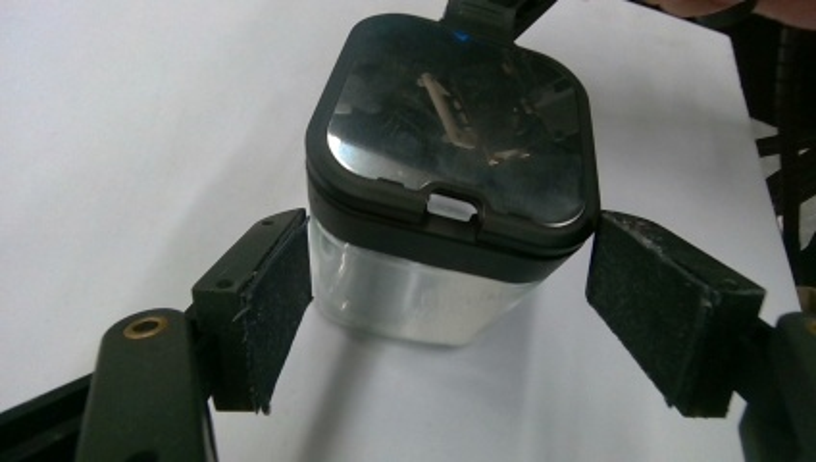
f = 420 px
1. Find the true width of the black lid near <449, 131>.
0.070 m.
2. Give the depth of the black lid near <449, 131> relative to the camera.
0.110 m.
